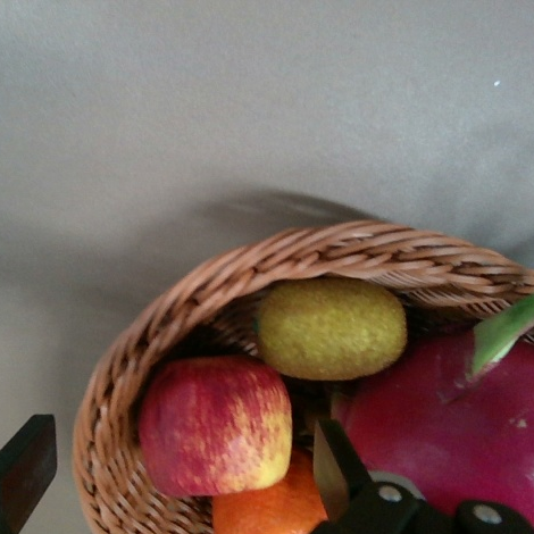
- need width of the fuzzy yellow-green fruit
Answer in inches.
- Roughly 1.7 inches.
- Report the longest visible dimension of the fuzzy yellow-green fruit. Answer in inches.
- Roughly 2.5 inches.
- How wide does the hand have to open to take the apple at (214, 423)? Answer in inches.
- Roughly 2.7 inches.
